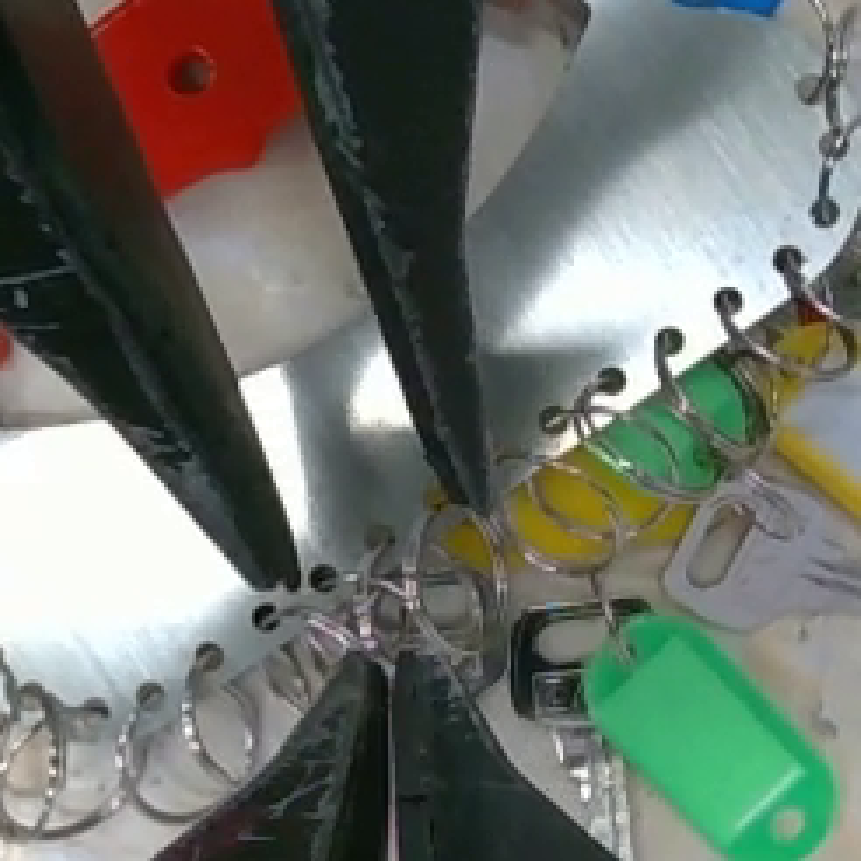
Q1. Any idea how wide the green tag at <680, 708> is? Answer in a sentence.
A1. The physical width of the green tag at <680, 708> comes out to 2.2 centimetres.

